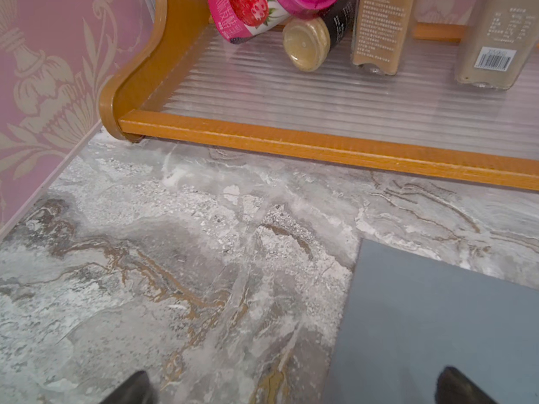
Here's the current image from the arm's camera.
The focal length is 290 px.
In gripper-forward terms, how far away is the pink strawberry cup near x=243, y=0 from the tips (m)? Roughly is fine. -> 0.20 meters.
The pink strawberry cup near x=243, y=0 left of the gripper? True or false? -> True.
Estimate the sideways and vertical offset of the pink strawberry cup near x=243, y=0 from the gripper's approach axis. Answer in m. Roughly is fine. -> 0.04 meters left, then 0.12 meters up.
